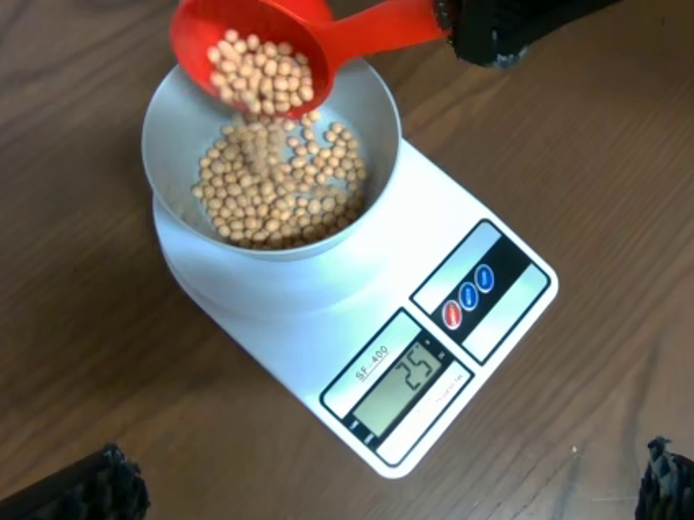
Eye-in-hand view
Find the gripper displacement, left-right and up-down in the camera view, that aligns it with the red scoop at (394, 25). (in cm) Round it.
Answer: right 0 centimeters, up 8 centimeters
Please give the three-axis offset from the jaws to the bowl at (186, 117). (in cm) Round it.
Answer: left 10 centimeters, up 4 centimeters, forward 21 centimeters
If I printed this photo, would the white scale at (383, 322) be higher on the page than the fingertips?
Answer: yes
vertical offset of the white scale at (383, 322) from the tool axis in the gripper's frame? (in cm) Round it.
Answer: down 7 centimeters
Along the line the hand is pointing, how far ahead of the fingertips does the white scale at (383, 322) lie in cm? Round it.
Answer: 18 centimeters
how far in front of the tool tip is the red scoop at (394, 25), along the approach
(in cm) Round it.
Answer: 15 centimeters
